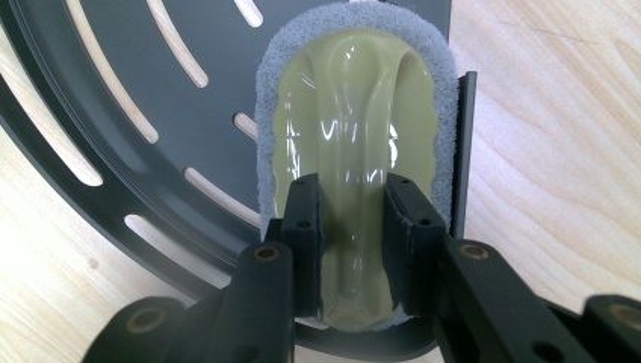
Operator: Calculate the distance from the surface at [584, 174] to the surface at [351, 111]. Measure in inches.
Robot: 5.6 in
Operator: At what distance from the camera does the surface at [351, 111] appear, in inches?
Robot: 3.7 in
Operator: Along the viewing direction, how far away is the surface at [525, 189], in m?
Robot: 0.166 m
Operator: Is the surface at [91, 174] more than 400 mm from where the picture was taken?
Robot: No
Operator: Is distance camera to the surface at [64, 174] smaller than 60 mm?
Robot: No
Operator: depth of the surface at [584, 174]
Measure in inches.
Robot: 6.4 in
